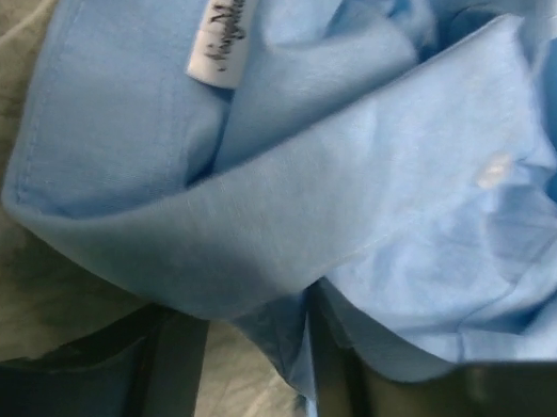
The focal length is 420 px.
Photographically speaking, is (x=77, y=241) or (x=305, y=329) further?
(x=305, y=329)

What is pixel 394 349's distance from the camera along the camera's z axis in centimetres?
7.9

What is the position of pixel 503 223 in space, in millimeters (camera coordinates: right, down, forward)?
(126, 8, 233)

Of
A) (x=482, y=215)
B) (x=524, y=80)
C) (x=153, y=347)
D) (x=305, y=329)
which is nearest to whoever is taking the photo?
(x=153, y=347)

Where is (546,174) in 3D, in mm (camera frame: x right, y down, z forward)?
(170, -22, 265)

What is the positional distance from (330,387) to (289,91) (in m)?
0.063

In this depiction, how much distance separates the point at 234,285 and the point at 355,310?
3.1 centimetres

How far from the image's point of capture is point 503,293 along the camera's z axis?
20.4 centimetres

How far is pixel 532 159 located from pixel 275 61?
8.88 inches

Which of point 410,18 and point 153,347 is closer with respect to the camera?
point 153,347

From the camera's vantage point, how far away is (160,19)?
10.4 cm

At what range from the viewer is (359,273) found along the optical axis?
175mm

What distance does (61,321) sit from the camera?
0.387 feet

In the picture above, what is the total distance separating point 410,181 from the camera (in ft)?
0.325

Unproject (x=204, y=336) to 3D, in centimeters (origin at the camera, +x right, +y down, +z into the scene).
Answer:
(-2.3, 4.0, 12.8)

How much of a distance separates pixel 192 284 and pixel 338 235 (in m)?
0.036

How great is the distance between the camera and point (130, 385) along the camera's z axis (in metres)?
0.064

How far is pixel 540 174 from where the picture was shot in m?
0.263

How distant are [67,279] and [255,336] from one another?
2.26 inches

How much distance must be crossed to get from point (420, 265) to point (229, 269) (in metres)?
0.128

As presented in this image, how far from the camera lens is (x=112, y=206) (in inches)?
3.81

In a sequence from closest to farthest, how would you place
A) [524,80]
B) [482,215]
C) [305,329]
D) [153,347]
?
[153,347] < [524,80] < [305,329] < [482,215]

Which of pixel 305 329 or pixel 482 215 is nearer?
pixel 305 329
